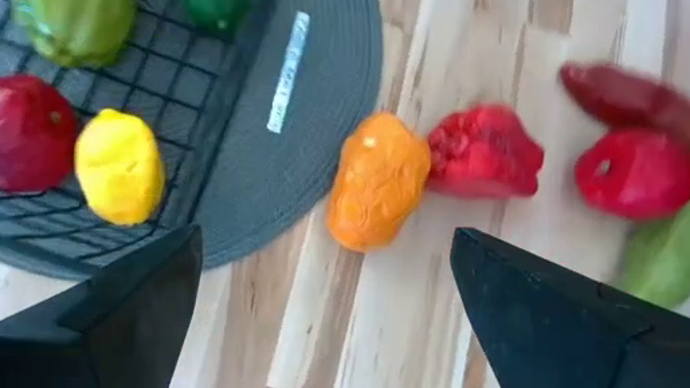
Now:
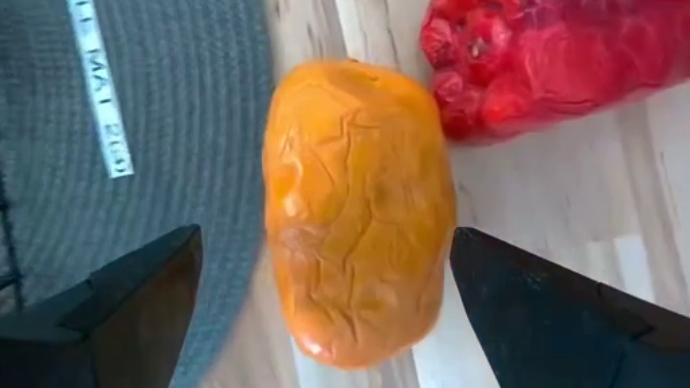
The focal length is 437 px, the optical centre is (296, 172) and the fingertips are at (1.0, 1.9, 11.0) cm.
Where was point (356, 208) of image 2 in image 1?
[389, 171]
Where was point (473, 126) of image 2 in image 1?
[439, 174]
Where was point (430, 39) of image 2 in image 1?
[434, 136]
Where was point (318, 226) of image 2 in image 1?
[373, 170]
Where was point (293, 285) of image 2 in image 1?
[351, 190]
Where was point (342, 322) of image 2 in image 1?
[363, 213]
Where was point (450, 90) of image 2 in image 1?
[434, 158]
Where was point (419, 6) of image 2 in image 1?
[434, 119]
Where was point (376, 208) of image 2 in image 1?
[396, 175]
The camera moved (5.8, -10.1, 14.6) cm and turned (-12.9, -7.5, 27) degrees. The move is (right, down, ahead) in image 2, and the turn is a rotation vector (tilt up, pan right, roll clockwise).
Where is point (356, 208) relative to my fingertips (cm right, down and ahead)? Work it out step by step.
In image 1: (389, 171)
Lens distortion: small
With the camera's turn undone = (389, 171) rotated by (12.9, 7.5, -27) degrees = (418, 13)
Parallax in y = 13 - 208 = -195 px
Pixels from centre = 13 - 172 = -159 px
Depth = (focal length * move down - pixels from centre * move ahead) / parallax = (437 * (-10.1) - (-159) * 14.6) / (-195) = (-4413.7 - (-2321.4)) / (-195) = -2092.3 / (-195) = 10.7 cm
Right of the camera = (x - centre x) * depth / focal length = (356 - 296) * 10.7 / 437 = 1.5 cm
Down from the camera = (y - centre y) * depth / focal length = (208 - 172) * 10.7 / 437 = 0.9 cm
Offset = (right, down, depth) - fingertips = (1.5, 0.9, 10.7) - (1.0, 1.9, 11.0) = (0.5, -1.0, -0.3) cm
Is that point where the fingertips would close? maybe
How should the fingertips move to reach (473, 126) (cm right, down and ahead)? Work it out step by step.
In image 1: (439, 174)
Lens distortion: small
With the camera's turn undone = (439, 174) rotated by (12.9, 7.5, -27) degrees = (471, -12)
Parallax in y = -12 - 126 = -138 px
Pixels from centre = -12 - 172 = -184 px
Depth = (focal length * move down - pixels from centre * move ahead) / parallax = (437 * (-10.1) - (-184) * 14.6) / (-138) = (-4413.7 - (-2686.4)) / (-138) = -1727.3 / (-138) = 12.5 cm
Right of the camera = (x - centre x) * depth / focal length = (473 - 296) * 12.5 / 437 = 5.1 cm
Down from the camera = (y - centre y) * depth / focal length = (126 - 172) * 12.5 / 437 = -1.3 cm
Offset = (right, down, depth) - fingertips = (5.1, -1.3, 12.5) - (1.0, 1.9, 11.0) = (4.1, -3.2, 1.5) cm
Is that point where the fingertips would close? no
